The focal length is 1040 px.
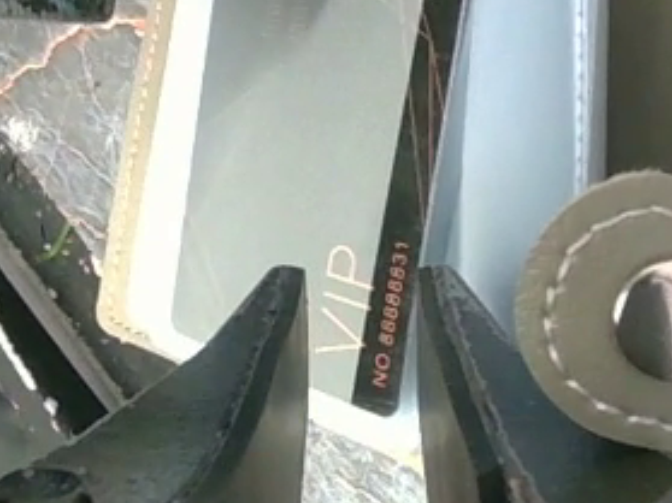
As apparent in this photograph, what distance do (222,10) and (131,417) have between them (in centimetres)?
11.7

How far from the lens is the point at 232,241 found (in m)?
0.192

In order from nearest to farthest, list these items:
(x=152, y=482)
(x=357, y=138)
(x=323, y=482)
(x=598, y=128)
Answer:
(x=152, y=482), (x=598, y=128), (x=357, y=138), (x=323, y=482)

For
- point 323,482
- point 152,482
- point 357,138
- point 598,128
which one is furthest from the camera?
point 323,482

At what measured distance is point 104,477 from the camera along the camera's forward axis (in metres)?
0.076

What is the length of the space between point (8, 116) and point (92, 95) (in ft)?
0.098

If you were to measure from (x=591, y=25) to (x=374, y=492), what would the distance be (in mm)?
106

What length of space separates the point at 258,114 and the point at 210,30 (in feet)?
0.072

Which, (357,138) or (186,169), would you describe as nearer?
(357,138)

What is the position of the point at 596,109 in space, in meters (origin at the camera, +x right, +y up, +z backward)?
(0.028, 0.015, -0.109)

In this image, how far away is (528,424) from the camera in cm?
8.9

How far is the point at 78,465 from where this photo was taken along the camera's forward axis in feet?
0.265

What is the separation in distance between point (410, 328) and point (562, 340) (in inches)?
3.29

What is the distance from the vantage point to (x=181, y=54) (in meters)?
0.203

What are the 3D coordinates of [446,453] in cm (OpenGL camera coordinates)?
(1.0, -1.8, -9.7)

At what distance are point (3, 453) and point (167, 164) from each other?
0.092 meters

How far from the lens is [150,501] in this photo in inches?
2.79

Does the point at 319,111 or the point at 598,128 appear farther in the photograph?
the point at 319,111

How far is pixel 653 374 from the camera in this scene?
8.6 cm

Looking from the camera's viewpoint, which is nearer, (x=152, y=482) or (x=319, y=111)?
(x=152, y=482)

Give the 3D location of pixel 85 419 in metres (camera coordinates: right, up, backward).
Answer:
(-0.056, -0.037, -0.238)

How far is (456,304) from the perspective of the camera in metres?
0.124

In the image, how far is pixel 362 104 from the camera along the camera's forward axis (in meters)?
0.172
